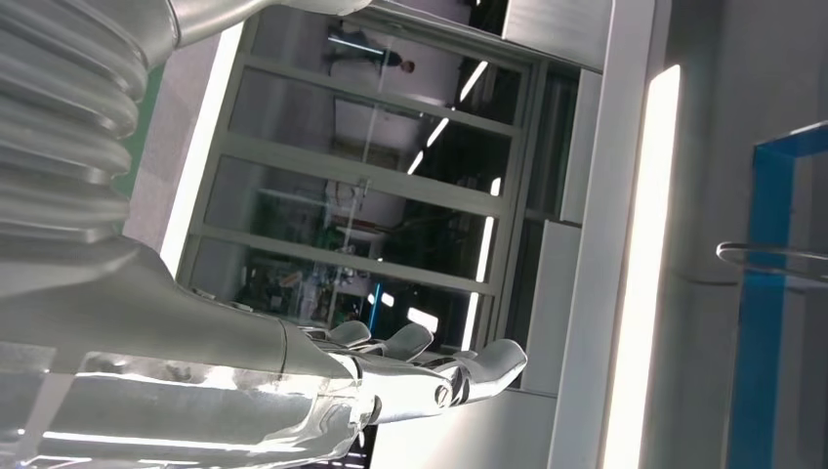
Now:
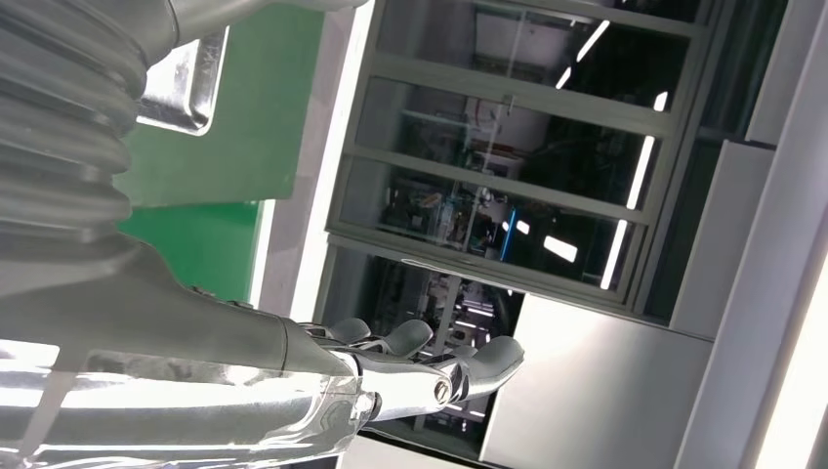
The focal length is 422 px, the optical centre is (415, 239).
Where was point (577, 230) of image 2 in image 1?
[437, 301]
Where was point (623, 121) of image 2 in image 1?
[465, 204]
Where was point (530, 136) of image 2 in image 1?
[390, 212]
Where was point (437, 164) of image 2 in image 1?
[294, 245]
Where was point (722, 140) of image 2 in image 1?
[543, 220]
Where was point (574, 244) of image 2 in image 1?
[435, 315]
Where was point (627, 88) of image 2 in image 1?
[470, 173]
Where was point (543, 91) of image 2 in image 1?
[395, 176]
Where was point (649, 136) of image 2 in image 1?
[489, 216]
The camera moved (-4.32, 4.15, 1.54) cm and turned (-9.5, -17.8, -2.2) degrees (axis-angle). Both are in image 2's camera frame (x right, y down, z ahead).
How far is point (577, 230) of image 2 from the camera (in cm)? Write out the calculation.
Match in image 1: (437, 301)
Lens distortion: small
With the camera's turn undone = (437, 301) rotated by (9.5, 17.8, 2.2) degrees = (573, 235)
Parallax in y = 235 - 230 = 5 px, too small to triangulate
Depth by eye ≈ 252.0 cm
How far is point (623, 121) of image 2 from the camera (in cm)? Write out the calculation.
Match in image 1: (465, 204)
Lens distortion: small
With the camera's turn undone = (465, 204) rotated by (9.5, 17.8, 2.2) degrees = (615, 129)
Parallax in x = 615 - 623 = -8 px, too small to triangulate
Depth by eye ≈ 244.9 cm
